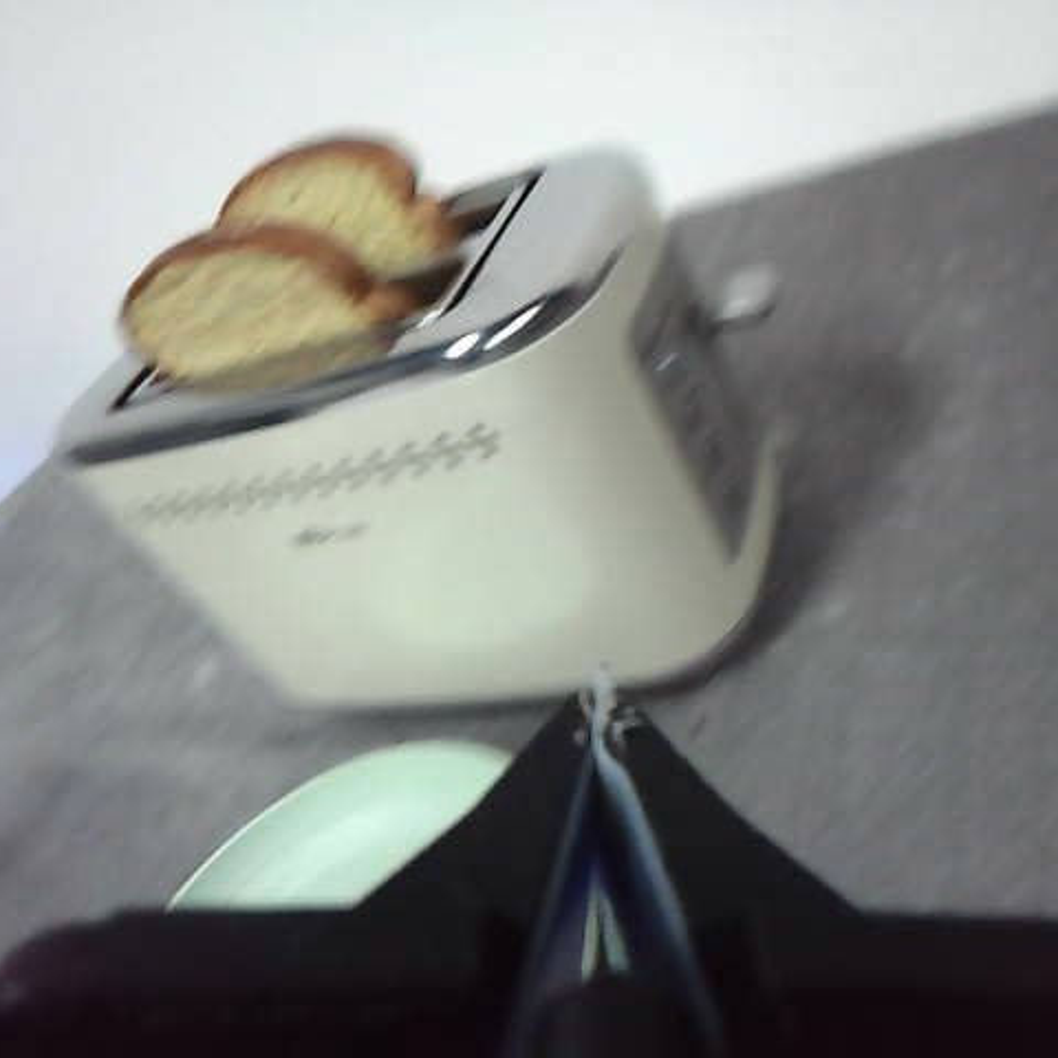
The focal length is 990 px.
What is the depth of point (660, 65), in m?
0.702
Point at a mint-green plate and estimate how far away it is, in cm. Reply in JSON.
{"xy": [333, 836], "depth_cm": 40.6}
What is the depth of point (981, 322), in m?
0.502
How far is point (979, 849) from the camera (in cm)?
30.4
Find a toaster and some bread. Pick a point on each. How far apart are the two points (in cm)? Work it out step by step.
Toaster: pixel (501, 508), depth: about 33.6 cm
Bread: pixel (344, 188), depth: about 38.1 cm
Difference in the image plane: about 13.9 cm
Depth difference = 38.1 - 33.6 = 4.5 cm
Straight-line distance = sqrt(difference in the image plane^2 + depth difference^2) = sqrt(13.9^2 + 4.5^2) = 14.6 cm
